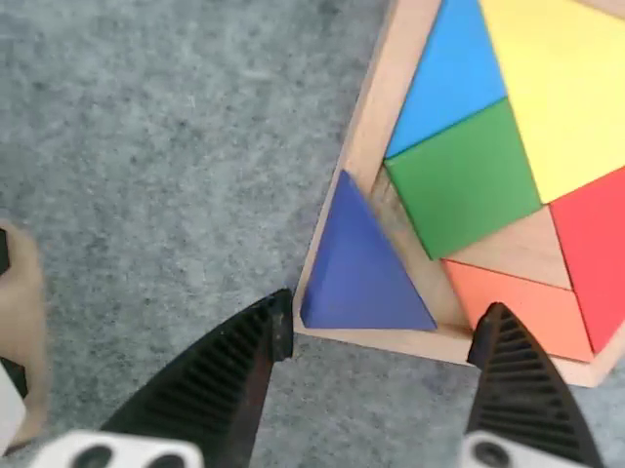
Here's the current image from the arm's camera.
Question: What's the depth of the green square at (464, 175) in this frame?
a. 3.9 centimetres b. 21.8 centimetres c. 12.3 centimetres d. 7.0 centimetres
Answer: c

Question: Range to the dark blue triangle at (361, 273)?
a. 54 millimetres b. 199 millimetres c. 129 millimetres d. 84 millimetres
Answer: c

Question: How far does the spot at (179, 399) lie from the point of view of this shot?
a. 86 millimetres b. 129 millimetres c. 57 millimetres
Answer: a

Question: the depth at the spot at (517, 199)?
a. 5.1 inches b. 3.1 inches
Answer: a

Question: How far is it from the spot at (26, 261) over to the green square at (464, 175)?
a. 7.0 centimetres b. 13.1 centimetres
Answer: b

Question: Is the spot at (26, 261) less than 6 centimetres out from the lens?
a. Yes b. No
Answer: b

